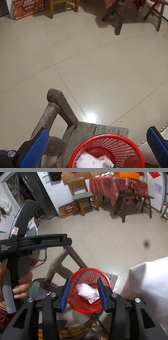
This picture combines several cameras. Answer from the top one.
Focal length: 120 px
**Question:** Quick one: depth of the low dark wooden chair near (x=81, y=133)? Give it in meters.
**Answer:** It's 0.43 m away.

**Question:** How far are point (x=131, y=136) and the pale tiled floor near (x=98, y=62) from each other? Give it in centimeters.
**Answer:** Straight line: 59 cm.

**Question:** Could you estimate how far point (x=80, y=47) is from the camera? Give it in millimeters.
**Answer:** Point (x=80, y=47) sits about 997 mm away.

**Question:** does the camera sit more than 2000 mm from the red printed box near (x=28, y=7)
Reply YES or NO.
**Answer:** NO

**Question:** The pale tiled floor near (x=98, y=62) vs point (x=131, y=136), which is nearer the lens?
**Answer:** Going with point (x=131, y=136).

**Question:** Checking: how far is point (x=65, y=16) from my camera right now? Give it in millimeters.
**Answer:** I'd estimate 1244 mm.

